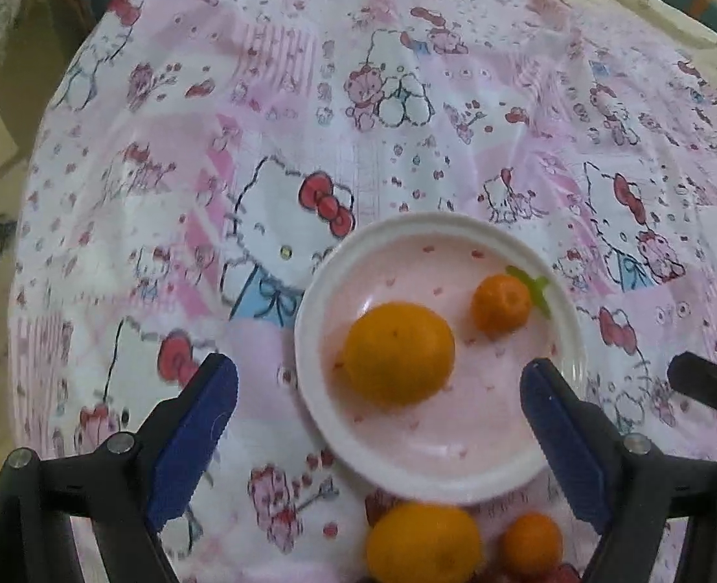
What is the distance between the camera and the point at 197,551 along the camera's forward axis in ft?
0.564

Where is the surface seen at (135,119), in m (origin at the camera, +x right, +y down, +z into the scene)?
(-0.192, -0.139, 0.277)

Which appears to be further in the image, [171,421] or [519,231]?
[519,231]

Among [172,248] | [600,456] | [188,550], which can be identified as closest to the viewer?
[600,456]

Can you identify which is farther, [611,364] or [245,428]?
[611,364]

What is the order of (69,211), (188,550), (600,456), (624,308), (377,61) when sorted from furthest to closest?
(377,61), (624,308), (69,211), (188,550), (600,456)

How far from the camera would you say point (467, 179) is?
325 mm

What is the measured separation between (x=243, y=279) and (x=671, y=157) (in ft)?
1.645

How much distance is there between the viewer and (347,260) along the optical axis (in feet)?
0.863

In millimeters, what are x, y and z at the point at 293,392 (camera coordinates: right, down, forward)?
(-38, 59, 228)

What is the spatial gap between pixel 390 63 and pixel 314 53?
0.267ft

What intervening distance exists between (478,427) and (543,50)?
1.503 feet

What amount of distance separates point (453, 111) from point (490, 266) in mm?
181

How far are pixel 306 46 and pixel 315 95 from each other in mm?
75

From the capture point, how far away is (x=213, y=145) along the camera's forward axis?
0.909ft

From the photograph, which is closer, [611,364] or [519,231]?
[611,364]

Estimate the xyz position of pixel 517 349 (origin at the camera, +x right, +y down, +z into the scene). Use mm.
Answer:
(114, 44, 272)

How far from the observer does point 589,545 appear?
0.207 metres

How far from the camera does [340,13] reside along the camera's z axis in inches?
14.91

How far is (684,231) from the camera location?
0.317 meters

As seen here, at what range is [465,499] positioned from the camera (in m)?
0.201

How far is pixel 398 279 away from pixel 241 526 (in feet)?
0.630

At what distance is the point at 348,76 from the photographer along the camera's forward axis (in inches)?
13.80
